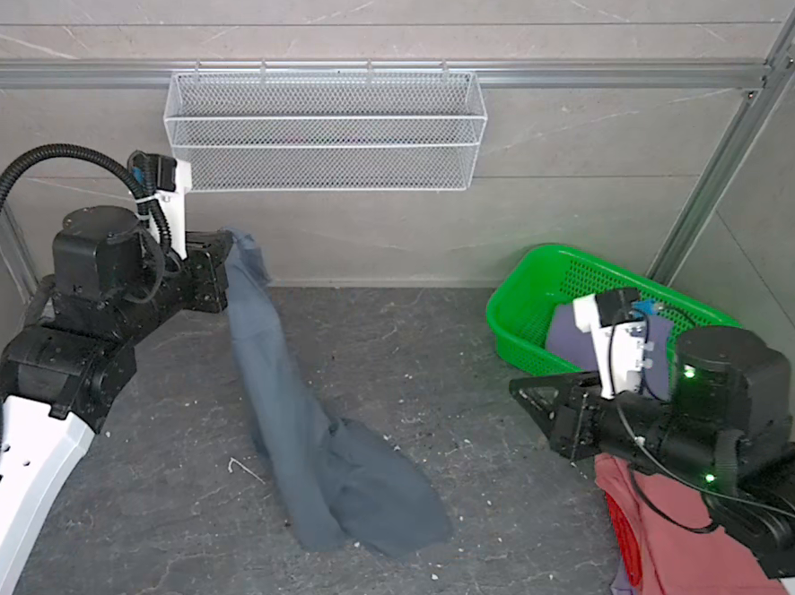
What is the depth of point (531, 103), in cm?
98.5
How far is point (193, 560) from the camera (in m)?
0.903
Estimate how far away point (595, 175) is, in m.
1.075
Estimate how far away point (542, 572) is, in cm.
88.9
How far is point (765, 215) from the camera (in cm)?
97.7
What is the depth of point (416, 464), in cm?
98.9
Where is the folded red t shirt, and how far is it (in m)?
(622, 521), 0.888 m
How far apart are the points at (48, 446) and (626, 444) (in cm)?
44.5
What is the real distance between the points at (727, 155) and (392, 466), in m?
0.715
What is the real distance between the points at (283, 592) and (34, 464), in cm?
52.1
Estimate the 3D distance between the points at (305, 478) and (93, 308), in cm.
43.8
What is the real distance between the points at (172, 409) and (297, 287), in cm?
32.9
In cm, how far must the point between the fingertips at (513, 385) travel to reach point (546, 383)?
5.6
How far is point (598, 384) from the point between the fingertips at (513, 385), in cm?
10.8
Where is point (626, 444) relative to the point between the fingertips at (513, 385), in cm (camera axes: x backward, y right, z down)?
11.6, 5.7, 4.0
